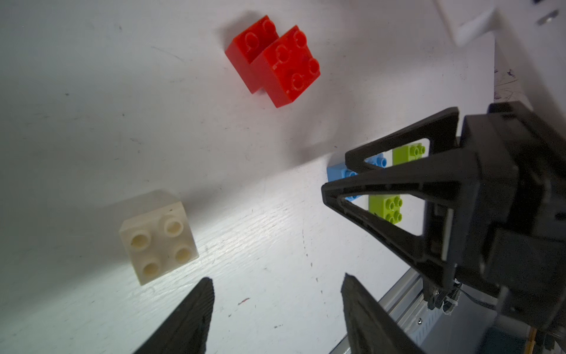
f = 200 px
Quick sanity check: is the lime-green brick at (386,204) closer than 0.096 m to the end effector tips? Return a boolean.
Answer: False
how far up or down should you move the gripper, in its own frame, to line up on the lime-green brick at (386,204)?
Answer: 0.038 m down
